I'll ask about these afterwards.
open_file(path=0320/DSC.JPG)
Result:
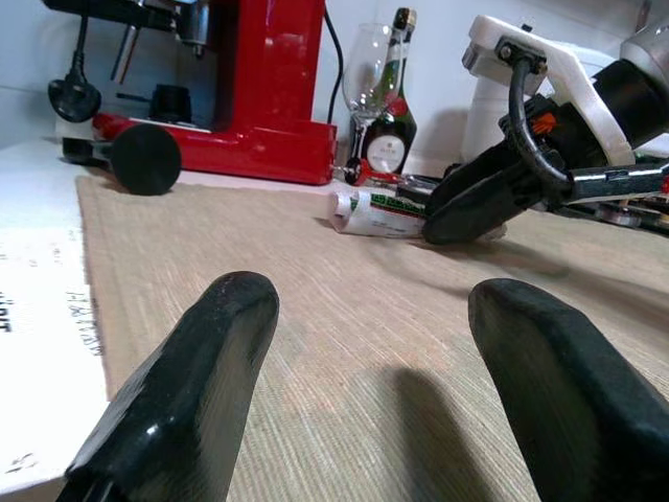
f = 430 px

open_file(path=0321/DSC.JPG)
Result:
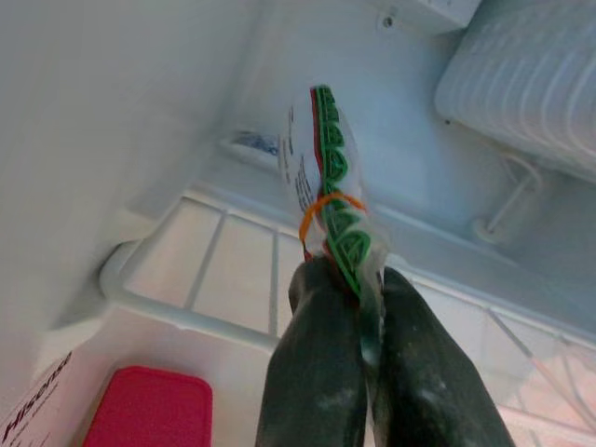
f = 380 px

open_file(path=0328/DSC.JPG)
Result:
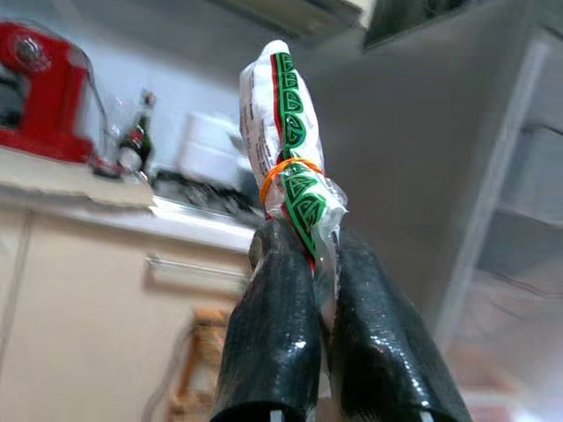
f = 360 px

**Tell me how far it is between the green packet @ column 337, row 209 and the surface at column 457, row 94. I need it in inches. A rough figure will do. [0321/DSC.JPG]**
9 inches

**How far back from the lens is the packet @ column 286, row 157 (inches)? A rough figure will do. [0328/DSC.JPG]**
4 inches

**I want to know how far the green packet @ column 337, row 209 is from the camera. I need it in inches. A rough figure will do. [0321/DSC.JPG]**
3 inches

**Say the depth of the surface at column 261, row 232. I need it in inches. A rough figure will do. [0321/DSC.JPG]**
8 inches

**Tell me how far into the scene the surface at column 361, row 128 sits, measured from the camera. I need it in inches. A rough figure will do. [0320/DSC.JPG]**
23 inches

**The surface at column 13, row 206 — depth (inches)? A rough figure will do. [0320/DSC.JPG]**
9 inches

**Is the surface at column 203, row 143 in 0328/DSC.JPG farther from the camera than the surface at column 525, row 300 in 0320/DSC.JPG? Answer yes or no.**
Yes

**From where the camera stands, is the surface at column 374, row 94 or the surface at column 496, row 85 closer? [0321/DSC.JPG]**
The surface at column 496, row 85

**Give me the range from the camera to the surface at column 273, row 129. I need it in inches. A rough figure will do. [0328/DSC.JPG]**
5 inches

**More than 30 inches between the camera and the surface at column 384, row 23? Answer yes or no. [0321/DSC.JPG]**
No

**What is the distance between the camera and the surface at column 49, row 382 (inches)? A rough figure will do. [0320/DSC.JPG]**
4 inches

